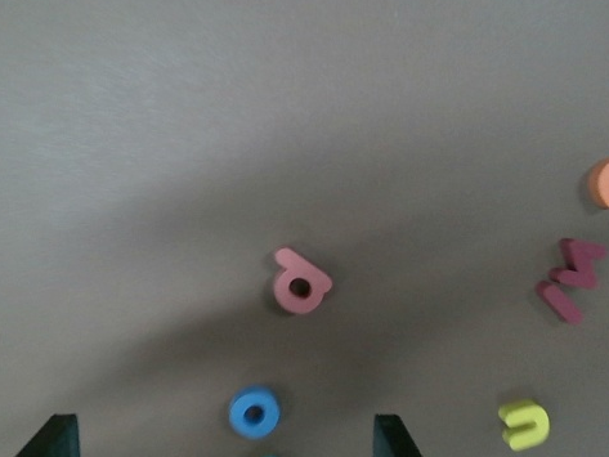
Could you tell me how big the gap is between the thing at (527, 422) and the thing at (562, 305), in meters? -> 0.05m
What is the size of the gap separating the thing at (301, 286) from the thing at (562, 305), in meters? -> 0.11m
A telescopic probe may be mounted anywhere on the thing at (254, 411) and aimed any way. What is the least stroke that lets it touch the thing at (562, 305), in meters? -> 0.15m
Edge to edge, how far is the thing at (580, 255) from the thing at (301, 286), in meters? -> 0.12m
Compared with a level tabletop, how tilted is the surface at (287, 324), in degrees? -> 0°
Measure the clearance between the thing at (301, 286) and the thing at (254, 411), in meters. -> 0.04m
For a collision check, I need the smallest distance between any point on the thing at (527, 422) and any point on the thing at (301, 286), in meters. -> 0.12m
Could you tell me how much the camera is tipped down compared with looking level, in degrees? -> 76°
